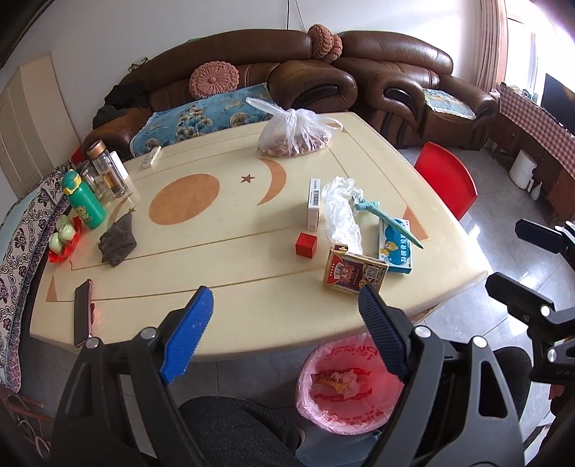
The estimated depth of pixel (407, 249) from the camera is 13.6 inches.
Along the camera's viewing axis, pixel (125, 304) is 13.3 inches out.
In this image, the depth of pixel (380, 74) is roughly 39.4 inches.
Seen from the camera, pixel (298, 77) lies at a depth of 38.5 inches.
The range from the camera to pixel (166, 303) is 13.4 inches.
